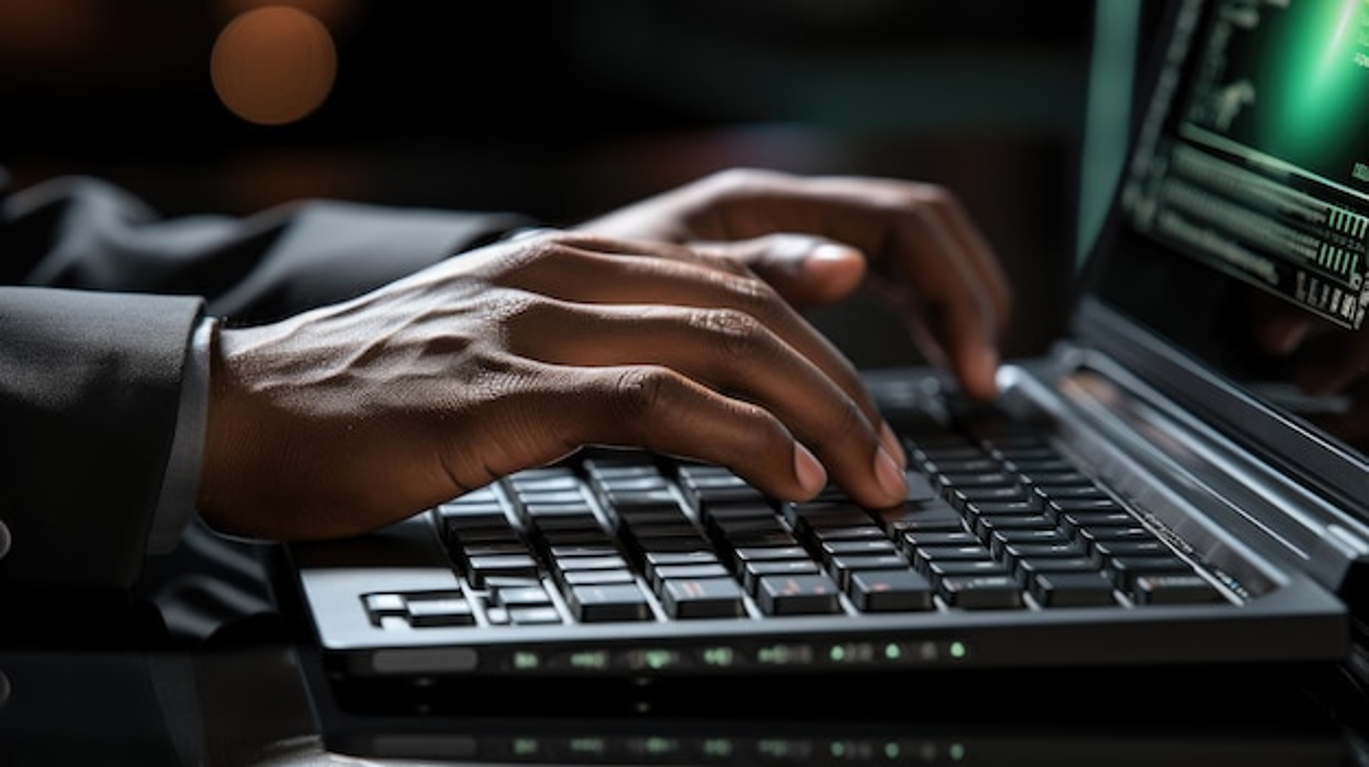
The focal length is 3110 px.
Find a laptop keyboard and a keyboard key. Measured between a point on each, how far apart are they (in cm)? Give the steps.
Laptop keyboard: at (801, 549), depth ≈ 78.6 cm
Keyboard key: at (1175, 591), depth ≈ 75.0 cm
Offset in the image plane ≈ 8.9 cm
Depth offset = 78.6 - 75.0 = 3.6 cm
Straight-line distance = sqrt(offset in the image plane^2 + depth offset^2) = sqrt(8.9^2 + 3.6^2) = 9.6 cm
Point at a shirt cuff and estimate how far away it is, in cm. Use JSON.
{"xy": [184, 446], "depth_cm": 81.2}
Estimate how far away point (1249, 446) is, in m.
0.887
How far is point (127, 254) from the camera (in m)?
1.077
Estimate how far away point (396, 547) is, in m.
0.801
